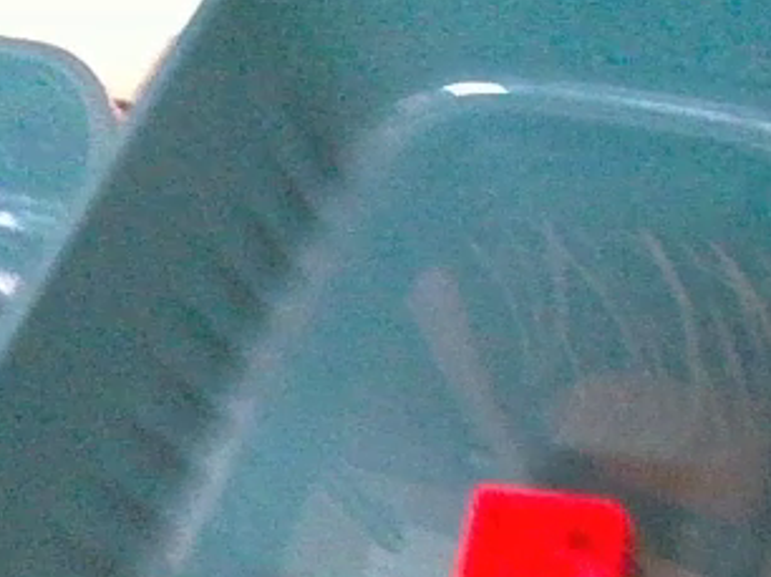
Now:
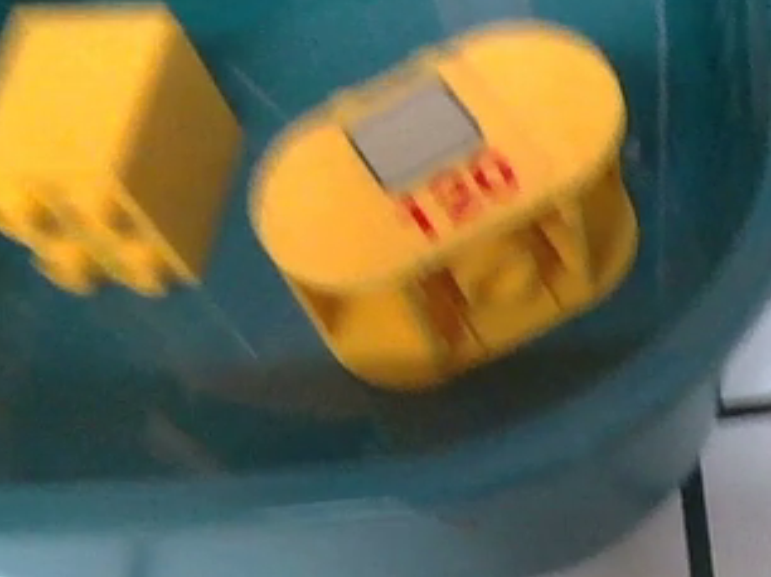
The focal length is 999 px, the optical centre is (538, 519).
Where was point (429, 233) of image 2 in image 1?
out of view
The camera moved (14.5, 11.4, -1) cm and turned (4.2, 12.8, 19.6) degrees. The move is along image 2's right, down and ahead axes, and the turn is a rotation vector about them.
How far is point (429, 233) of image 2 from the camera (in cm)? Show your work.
Same point in image 1: out of view, so can't triangulate
Depth by eye ≈ 15.3 cm
